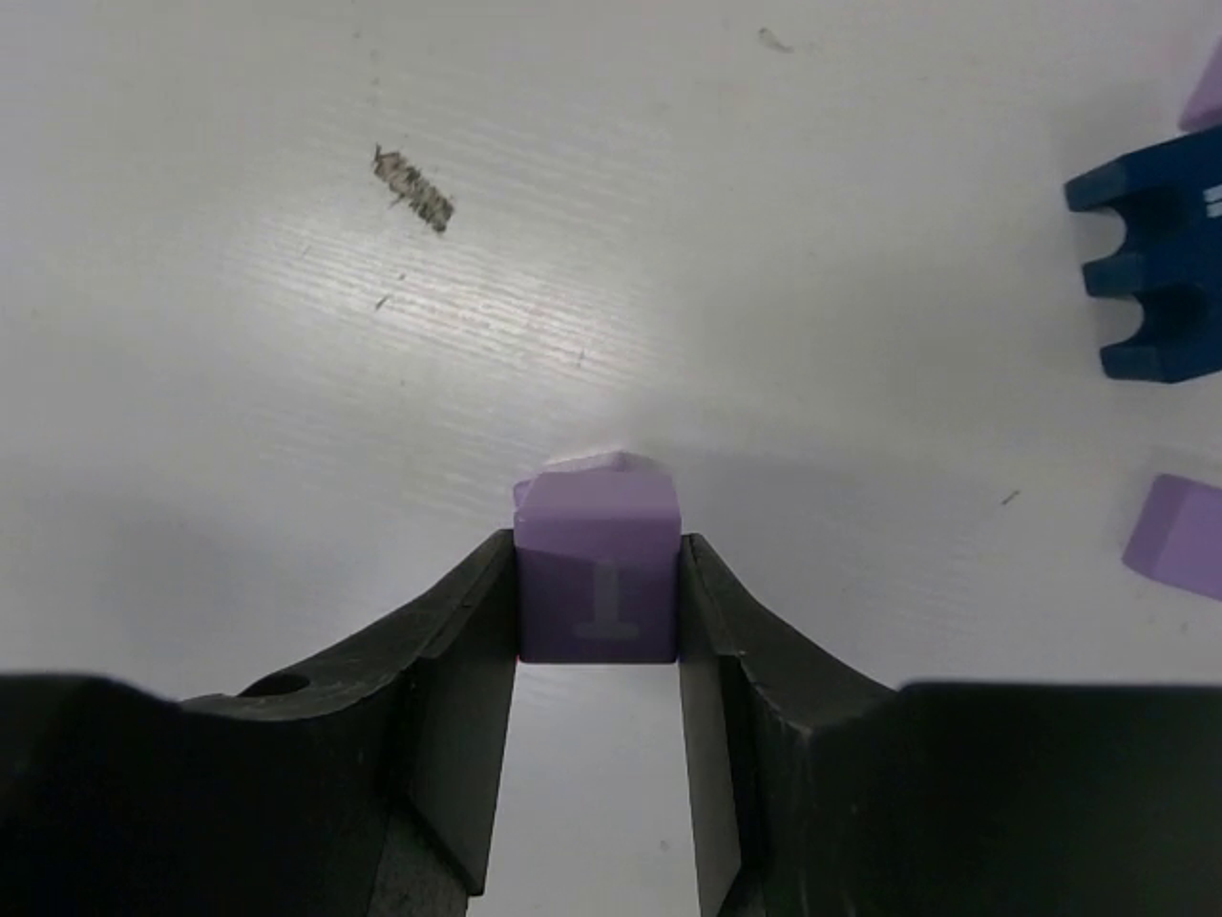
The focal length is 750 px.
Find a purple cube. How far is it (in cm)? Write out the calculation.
Position in the image: (594, 597)
Opposite edges: (518, 557), (678, 557)
Size in the image = 678 - 518 = 160 px
True size: about 2.8 cm
Distance = focal length * true size / size in the image = 750 * 2.8 / 160 = 13.1 cm
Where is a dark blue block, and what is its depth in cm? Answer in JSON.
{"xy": [1156, 268], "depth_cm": 18.6}
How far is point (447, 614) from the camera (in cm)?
9.9
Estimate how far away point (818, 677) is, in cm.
7.8
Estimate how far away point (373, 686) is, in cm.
7.3
